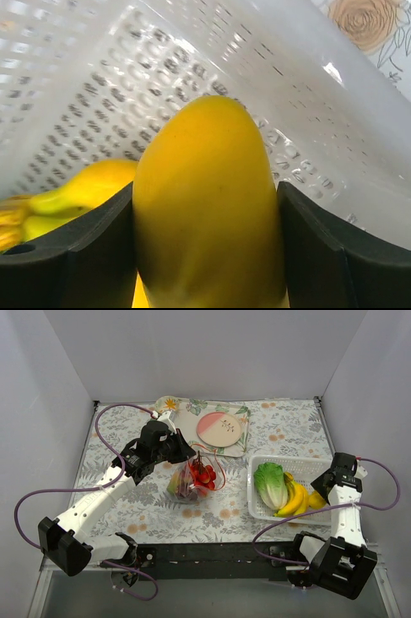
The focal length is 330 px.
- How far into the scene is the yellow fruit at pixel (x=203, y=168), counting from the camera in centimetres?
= 10.5
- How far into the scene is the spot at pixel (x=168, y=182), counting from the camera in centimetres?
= 10.7
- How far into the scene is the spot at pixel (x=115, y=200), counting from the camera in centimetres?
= 11.6
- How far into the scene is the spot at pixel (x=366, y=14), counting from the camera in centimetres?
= 19.0
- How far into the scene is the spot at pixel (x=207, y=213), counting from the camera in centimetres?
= 10.3
